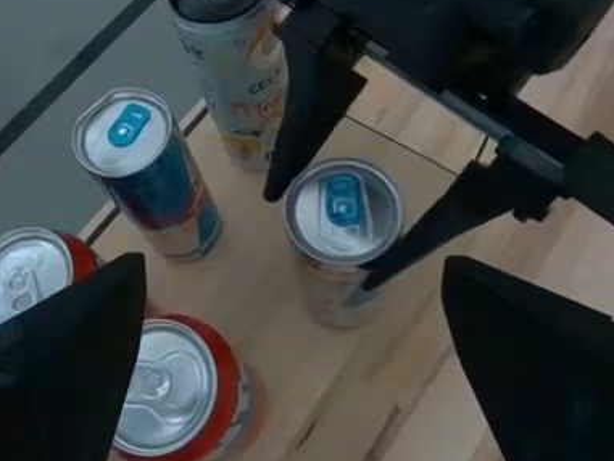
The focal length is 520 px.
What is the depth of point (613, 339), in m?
0.071
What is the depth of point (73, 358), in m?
0.068
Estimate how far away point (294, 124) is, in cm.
22.8
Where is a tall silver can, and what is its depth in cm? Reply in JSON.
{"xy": [226, 12], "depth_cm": 26.2}
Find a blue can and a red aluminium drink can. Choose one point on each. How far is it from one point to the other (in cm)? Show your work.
Blue can: pixel (132, 150), depth ≈ 25.6 cm
Red aluminium drink can: pixel (194, 413), depth ≈ 20.6 cm
Offset across the image ≈ 11.4 cm
Depth offset = 25.6 − 20.6 = 5.0 cm
Distance = √(offset across the image² + depth offset²) = √(11.4² + 5.0²) = 12.4 cm
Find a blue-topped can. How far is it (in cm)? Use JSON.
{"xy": [344, 205], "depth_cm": 22.6}
